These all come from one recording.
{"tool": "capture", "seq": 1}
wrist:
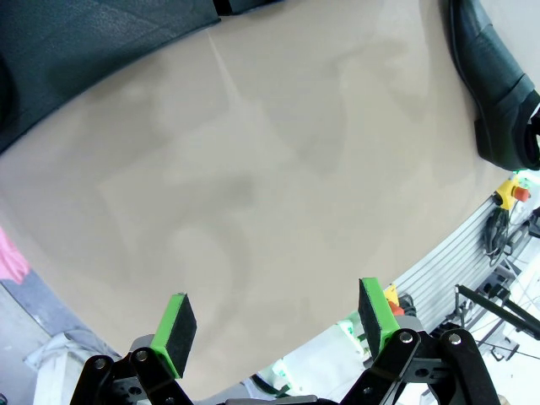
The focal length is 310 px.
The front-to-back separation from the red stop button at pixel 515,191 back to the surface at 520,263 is 23.0 centimeters.
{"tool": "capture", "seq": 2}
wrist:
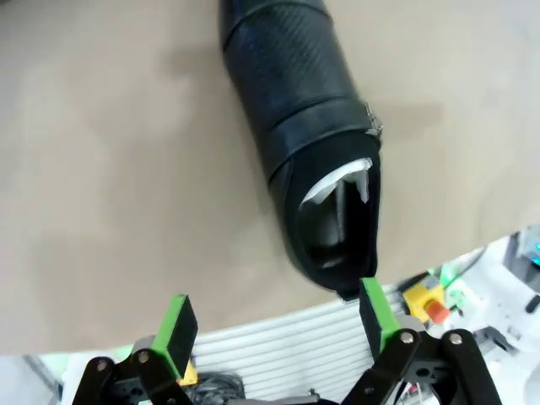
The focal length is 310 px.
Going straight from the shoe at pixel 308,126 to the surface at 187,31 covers 12.7 centimeters.
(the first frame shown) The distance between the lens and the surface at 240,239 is 28.6 centimeters.
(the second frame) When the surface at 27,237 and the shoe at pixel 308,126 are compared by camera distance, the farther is the surface at 27,237.
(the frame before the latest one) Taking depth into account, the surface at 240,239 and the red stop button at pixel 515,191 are 73.8 centimeters apart.
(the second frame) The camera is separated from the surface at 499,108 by 29.5 centimeters.
